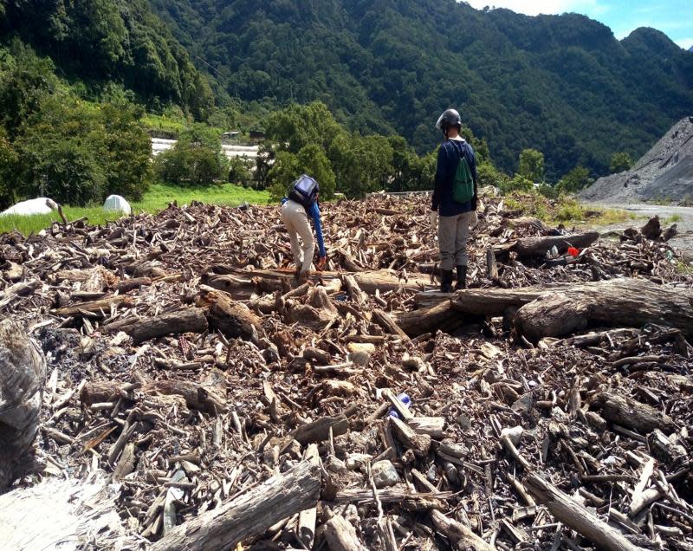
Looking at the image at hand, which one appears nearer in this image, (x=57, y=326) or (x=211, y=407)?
(x=211, y=407)

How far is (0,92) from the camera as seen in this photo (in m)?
31.2

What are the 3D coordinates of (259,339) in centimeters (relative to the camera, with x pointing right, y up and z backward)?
(-88, -64, -518)

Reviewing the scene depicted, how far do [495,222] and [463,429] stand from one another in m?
5.71

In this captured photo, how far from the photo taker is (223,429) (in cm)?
386

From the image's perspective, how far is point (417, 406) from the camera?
400cm

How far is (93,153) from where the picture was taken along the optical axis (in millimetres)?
26953

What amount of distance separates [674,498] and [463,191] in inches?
137

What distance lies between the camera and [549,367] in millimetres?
4312

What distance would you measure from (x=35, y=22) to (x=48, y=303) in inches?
3121

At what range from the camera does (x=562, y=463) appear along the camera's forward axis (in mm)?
3471

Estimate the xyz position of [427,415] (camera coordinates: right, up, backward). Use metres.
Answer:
(0.61, -1.06, -3.87)

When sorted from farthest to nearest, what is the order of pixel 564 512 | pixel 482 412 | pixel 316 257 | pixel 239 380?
pixel 316 257, pixel 239 380, pixel 482 412, pixel 564 512

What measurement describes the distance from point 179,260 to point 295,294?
2416 millimetres

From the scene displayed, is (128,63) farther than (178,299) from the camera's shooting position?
Yes

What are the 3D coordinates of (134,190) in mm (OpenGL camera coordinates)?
(-13189, 5313, -31891)

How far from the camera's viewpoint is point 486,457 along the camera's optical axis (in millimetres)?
3488

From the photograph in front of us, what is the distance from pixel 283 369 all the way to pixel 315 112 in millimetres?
58257

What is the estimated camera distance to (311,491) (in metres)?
2.99

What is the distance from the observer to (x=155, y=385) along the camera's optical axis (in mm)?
4238

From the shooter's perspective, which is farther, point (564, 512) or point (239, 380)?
point (239, 380)

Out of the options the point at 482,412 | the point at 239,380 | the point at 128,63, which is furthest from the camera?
the point at 128,63

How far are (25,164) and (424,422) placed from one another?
26981mm
